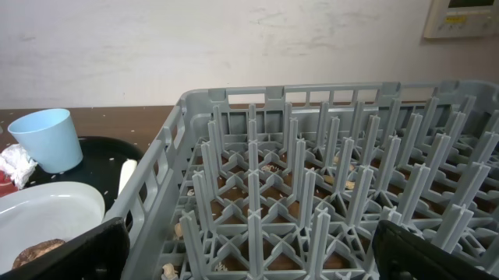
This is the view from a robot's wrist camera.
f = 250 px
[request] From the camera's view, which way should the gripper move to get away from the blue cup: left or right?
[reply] right
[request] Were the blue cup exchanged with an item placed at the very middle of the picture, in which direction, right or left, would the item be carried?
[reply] left
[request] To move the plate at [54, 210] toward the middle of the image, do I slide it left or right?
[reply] right
